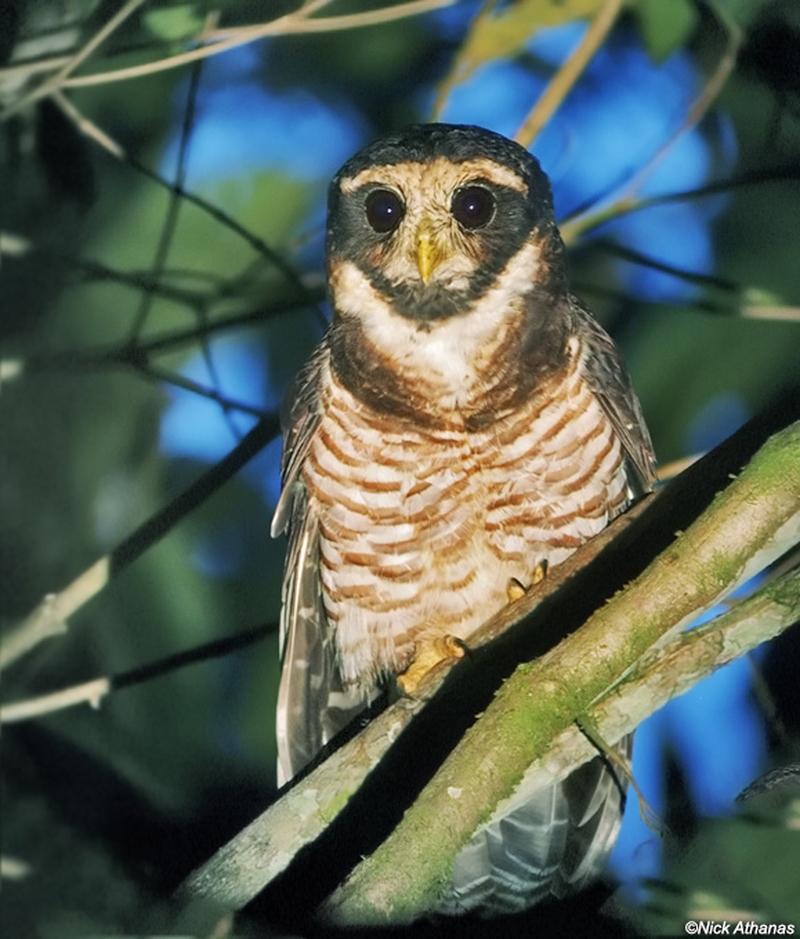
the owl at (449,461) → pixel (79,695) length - 21.6 cm
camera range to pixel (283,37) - 79.7 cm
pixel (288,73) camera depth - 79.6 cm
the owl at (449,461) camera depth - 74.7 cm
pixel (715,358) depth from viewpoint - 75.3 cm
